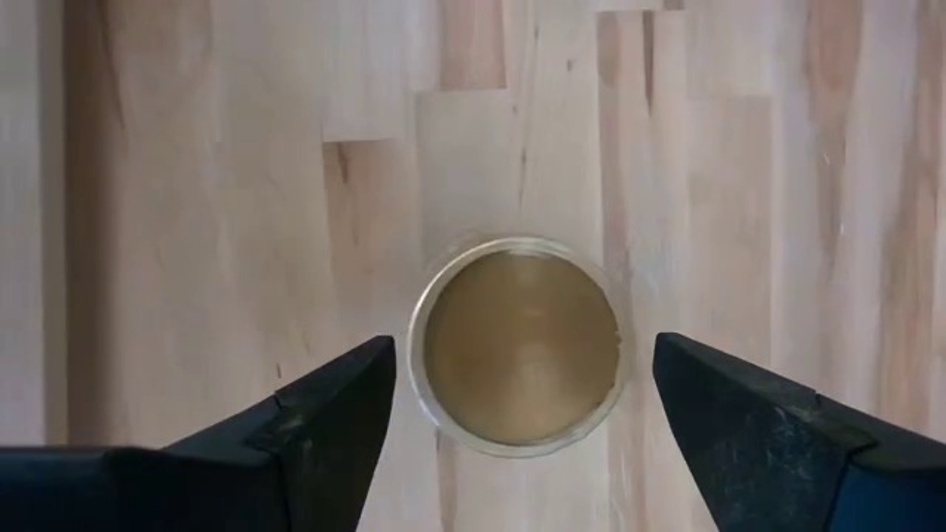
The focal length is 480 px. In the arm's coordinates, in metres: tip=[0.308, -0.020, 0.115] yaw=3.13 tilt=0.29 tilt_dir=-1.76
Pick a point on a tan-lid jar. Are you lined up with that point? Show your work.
Tan-lid jar: pixel (516, 345)
Going straight down, the gripper lands at: (514, 341)
Gap right in the image ≈ 0.001 m
Gap up in the image ≈ -0.001 m
Image right, in the arm's axes = (cos(yaw), sin(yaw)) = (cos(3.13), sin(3.13)) = (-1.000, 0.012)
Image up, in the arm's axes = (-sin(yaw), cos(yaw)) = (-0.012, -1.000)
Move = gap right · image right + gap up · image up = 0.001 · (-1.000, 0.012) + (-0.001) · (-0.012, -1.000) = (-0.001, 0.001) m
New position = tip + move = (0.308, -0.020) + (-0.001, 0.001) = (0.307, -0.019) m
Distance to move = √((-0.001)² + 0.001²) = 0.001 m
Lined up (within 0.02 m)? 0.001 < 0.02, so yes
